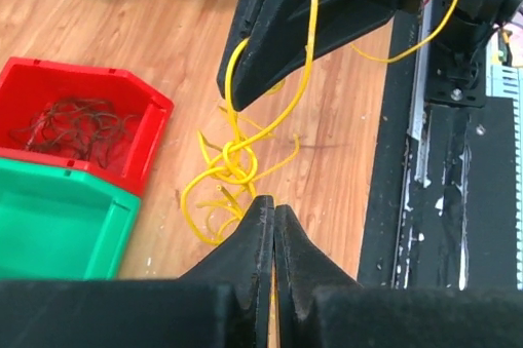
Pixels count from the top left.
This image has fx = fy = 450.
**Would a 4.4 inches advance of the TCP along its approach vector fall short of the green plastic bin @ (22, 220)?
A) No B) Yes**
B

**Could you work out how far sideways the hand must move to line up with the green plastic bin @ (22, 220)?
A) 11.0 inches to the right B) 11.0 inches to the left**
B

